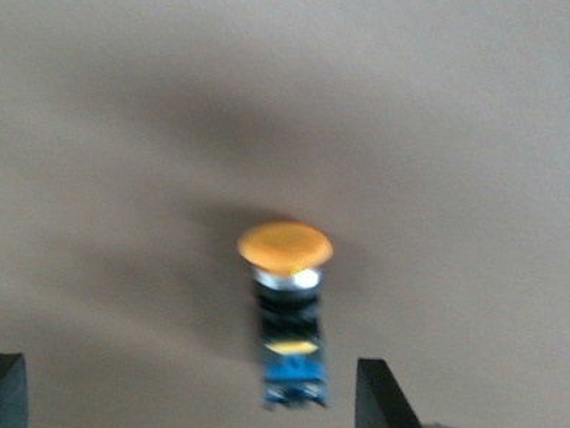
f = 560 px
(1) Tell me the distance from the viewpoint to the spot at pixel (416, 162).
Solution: The spot at pixel (416, 162) has a depth from the camera of 26.2 cm.
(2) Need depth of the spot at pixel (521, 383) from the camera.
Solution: The depth of the spot at pixel (521, 383) is 30.8 cm.
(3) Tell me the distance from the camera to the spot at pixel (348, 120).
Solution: Looking through the camera, the spot at pixel (348, 120) is about 25.3 cm away.
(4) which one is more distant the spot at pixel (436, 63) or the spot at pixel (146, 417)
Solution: As for the spot at pixel (436, 63) and the spot at pixel (146, 417), the farther away is the spot at pixel (146, 417).
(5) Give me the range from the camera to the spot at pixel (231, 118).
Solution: The image puts the spot at pixel (231, 118) at a depth of 25.0 cm.
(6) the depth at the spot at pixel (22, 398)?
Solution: The spot at pixel (22, 398) appears at a camera distance of 14.8 cm.
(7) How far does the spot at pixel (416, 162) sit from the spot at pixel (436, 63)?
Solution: Measured point to point, the spot at pixel (436, 63) and the spot at pixel (416, 162) are 4.5 cm apart.
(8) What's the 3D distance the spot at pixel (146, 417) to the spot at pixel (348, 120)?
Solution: Straight-line distance, the spot at pixel (146, 417) to the spot at pixel (348, 120): 18.9 cm.
